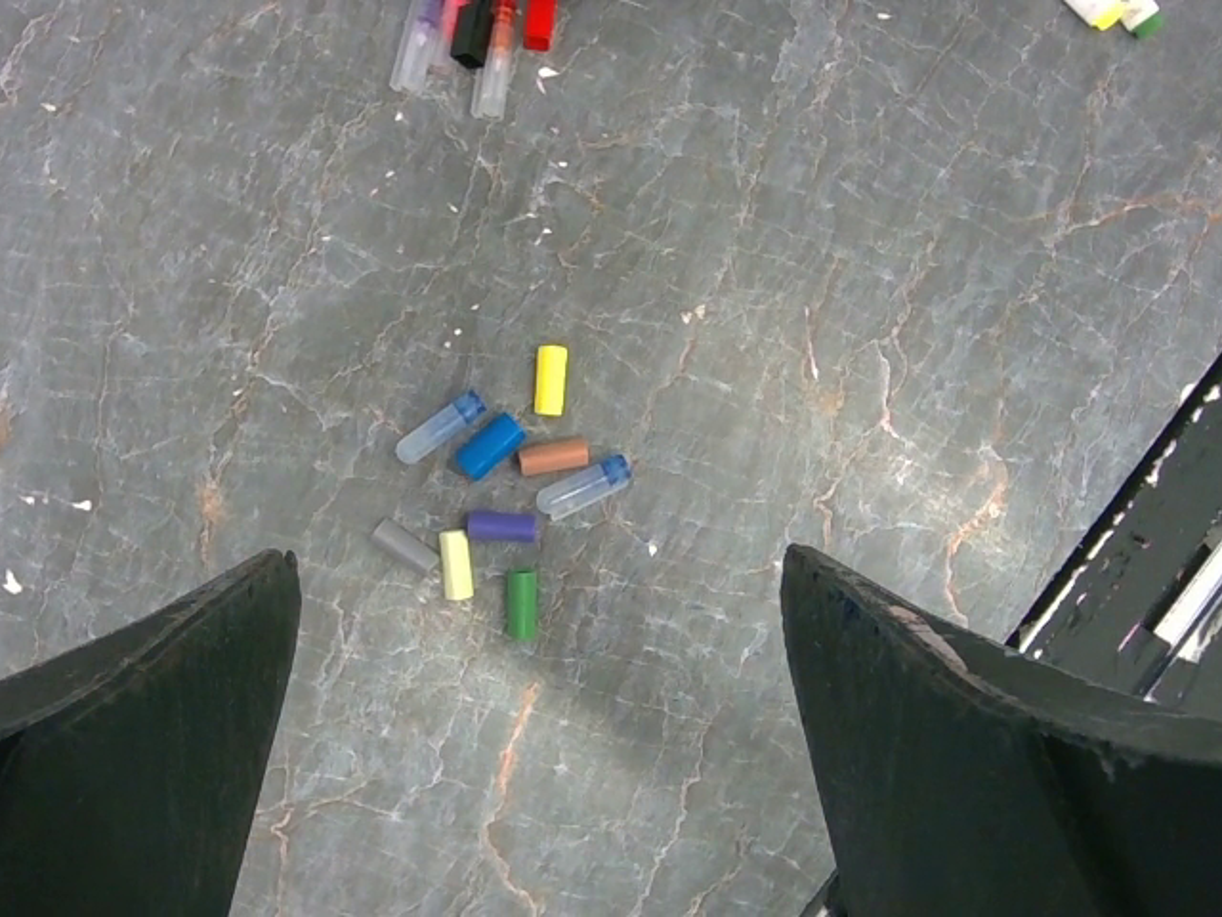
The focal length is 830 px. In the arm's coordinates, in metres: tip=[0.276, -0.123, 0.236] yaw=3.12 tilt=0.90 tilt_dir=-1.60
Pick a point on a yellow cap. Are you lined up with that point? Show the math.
Yellow cap: pixel (554, 354)
Spot straight below the gripper: (543, 510)
Gap right in the picture ≈ 0.006 m
Gap up in the picture ≈ 0.070 m
Picture right, in the arm's axes = (cos(yaw), sin(yaw)) = (cos(3.12), sin(3.12)) = (-1.000, 0.022)
Picture up, in the arm's axes = (-sin(yaw), cos(yaw)) = (-0.022, -1.000)
Move = gap right × picture right + gap up × picture up = 0.006 × (-1.000, 0.022) + 0.070 × (-0.022, -1.000) = (-0.008, -0.070) m
Goal = tip + move = (0.276, -0.123) + (-0.008, -0.070) = (0.268, -0.193) m
Distance to move = √((-0.008)² + (-0.070)²) = 0.070 m
Lined up (within 0.02 m)? 0.070 ≥ 0.02, so no
